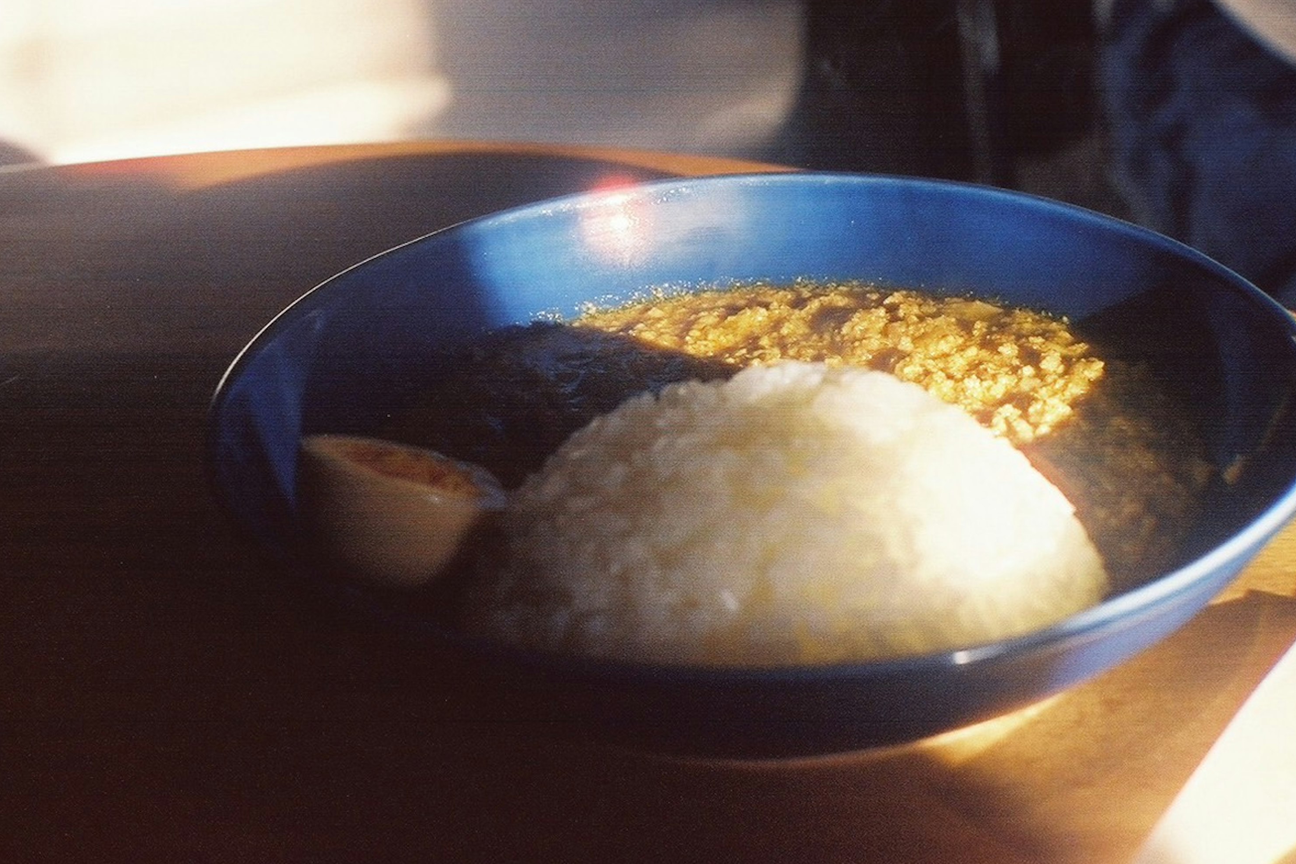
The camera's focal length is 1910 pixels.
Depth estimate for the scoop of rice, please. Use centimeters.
36.1 cm
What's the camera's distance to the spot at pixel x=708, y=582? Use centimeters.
35.3 cm
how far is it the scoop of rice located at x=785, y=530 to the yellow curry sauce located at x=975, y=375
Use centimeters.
10.2 cm
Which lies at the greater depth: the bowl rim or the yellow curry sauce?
the yellow curry sauce
